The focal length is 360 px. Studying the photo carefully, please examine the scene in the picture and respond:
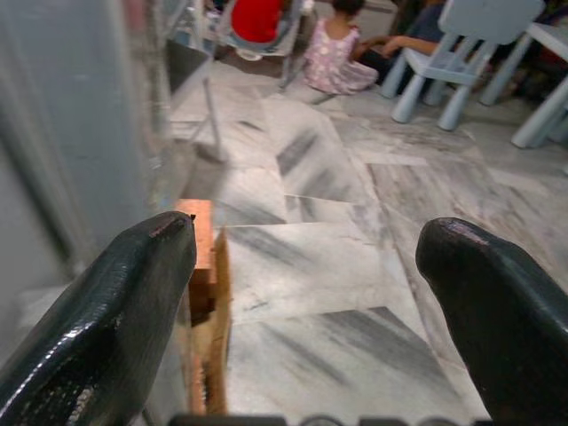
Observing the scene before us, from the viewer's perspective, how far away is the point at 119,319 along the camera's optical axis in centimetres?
6.1

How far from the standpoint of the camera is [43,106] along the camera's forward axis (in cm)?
11.2

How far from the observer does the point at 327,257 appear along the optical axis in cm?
108.9

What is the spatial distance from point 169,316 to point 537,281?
77 mm

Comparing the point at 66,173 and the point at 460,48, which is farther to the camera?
the point at 460,48

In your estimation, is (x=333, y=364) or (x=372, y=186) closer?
(x=333, y=364)

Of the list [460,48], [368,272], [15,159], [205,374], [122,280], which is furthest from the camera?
[460,48]

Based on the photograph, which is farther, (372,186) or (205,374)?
(372,186)

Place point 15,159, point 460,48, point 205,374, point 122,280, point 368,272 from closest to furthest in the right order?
point 122,280 → point 15,159 → point 205,374 → point 368,272 → point 460,48

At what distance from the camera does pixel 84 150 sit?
5.01 inches

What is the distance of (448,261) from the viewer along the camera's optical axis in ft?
0.294

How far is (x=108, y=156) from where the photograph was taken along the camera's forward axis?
13.1cm

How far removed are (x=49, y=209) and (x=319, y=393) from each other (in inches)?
32.06

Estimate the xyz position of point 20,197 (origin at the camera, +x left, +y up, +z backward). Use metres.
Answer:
(0.099, 0.005, -0.132)

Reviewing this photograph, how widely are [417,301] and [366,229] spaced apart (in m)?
0.283

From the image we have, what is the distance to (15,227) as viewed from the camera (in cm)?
14.0

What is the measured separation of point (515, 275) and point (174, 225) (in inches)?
2.93

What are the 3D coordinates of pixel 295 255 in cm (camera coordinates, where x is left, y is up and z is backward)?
(-2.7, -12.8, -107.3)

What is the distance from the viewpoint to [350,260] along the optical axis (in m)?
1.097

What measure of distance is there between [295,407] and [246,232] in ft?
1.634

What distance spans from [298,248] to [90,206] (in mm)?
961

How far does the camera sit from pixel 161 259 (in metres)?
0.076

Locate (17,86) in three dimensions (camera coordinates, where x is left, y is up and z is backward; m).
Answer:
(0.080, 0.037, -0.106)
